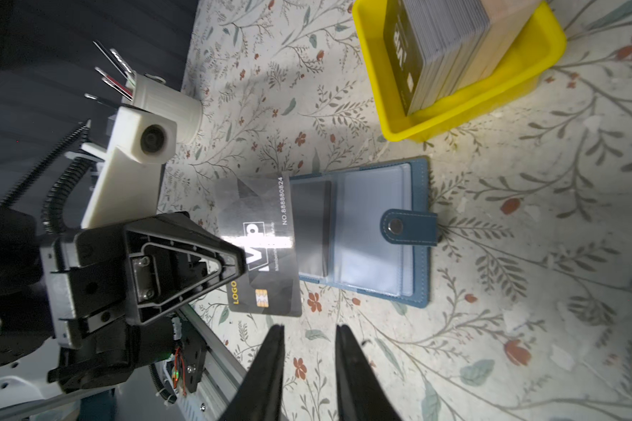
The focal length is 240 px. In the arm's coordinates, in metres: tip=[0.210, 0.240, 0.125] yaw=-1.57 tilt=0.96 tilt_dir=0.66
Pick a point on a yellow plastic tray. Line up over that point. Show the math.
Yellow plastic tray: at (444, 116)
Going straight down, the gripper lands at: (413, 306)
Error right in the picture: about 0.041 m
Error up in the picture: about 0.109 m
Picture right, in the arm's axes = (cos(yaw), sin(yaw)) = (cos(-1.57), sin(-1.57)) = (0.001, -1.000)
Picture up, in the arm's axes = (-sin(yaw), cos(yaw)) = (1.000, 0.001)
Move = error right * picture right + error up * picture up = 0.041 * (0.001, -1.000) + 0.109 * (1.000, 0.001) = (0.109, -0.041) m
New position = tip + move = (0.210, 0.240) + (0.109, -0.041) = (0.319, 0.199) m
Distance to move = sqrt(0.109^2 + (-0.041)^2) = 0.116 m
Lined up already (within 0.02 m)? 0.116 >= 0.02, so no
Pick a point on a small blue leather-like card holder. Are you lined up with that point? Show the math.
Small blue leather-like card holder: at (373, 231)
Going straight down, the gripper lands at: (413, 306)
Error right in the picture: about -0.026 m
Error up in the picture: about 0.052 m
Picture right, in the arm's axes = (cos(yaw), sin(yaw)) = (cos(-1.57), sin(-1.57)) = (0.001, -1.000)
Picture up, in the arm's axes = (-sin(yaw), cos(yaw)) = (1.000, 0.001)
Move = error right * picture right + error up * picture up = -0.026 * (0.001, -1.000) + 0.052 * (1.000, 0.001) = (0.052, 0.026) m
New position = tip + move = (0.210, 0.240) + (0.052, 0.026) = (0.262, 0.266) m
Distance to move = sqrt(0.052^2 + 0.026^2) = 0.058 m
Lined up (within 0.02 m)? 0.058 >= 0.02, so no
